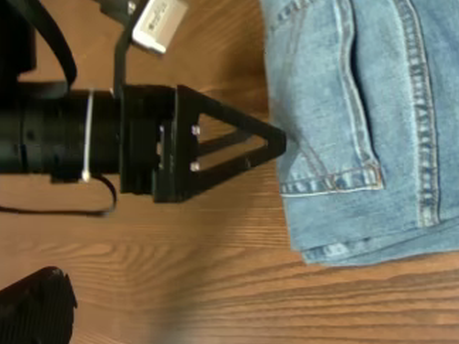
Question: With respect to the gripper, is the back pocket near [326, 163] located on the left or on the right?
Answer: right

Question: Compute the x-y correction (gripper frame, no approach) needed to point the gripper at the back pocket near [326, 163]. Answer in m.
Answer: right 0.025 m, then down 0.076 m

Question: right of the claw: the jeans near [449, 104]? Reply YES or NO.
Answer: YES

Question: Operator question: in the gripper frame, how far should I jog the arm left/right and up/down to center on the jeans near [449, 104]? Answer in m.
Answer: right 0.090 m, then down 0.025 m

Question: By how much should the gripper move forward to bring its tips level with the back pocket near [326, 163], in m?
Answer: roughly 0.190 m

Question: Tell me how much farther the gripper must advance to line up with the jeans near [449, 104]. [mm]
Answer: roughly 167 mm

